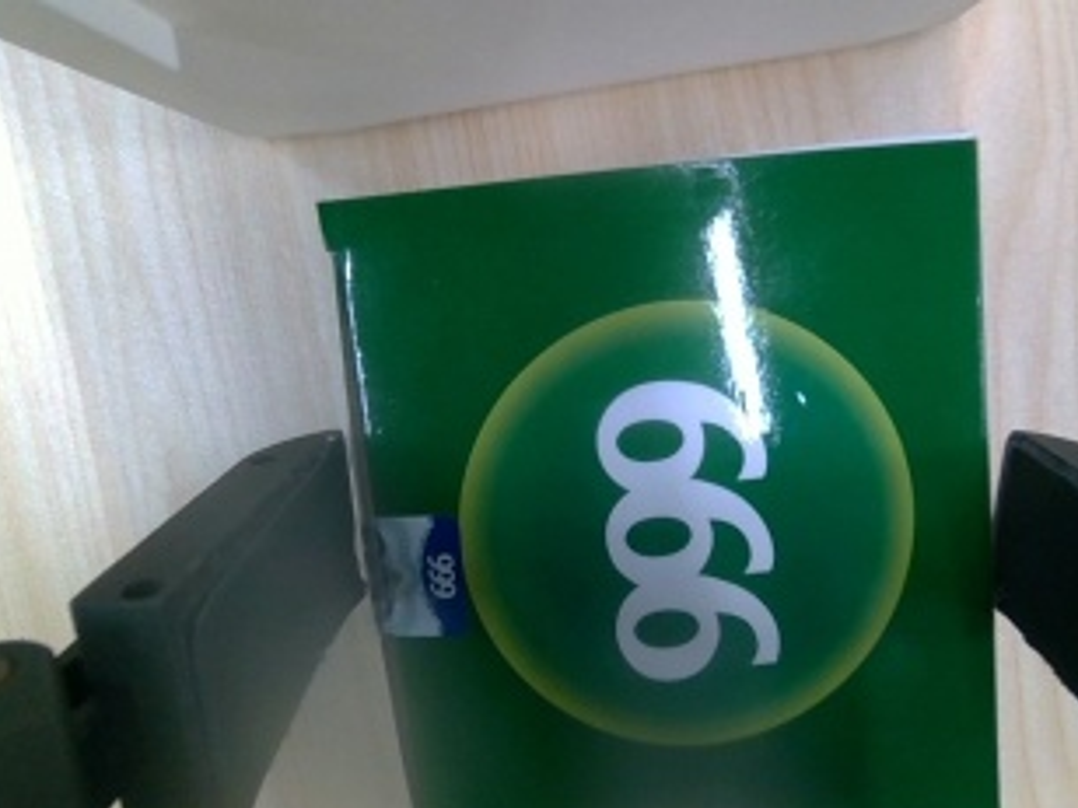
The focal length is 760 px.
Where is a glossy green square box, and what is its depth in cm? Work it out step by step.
Pixel: (663, 348)
Endpoints: (372, 534), (986, 479)
Apparent size = sqrt((986 - 372)^2 + (534 - 479)^2) = 616 px
Actual size ≈ 6.6 cm
Depth = focal length * actual size / apparent size = 760 * 6.6 / 616 = 8.1 cm
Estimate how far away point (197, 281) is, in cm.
16.2
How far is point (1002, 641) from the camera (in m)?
0.165
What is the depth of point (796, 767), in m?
0.083
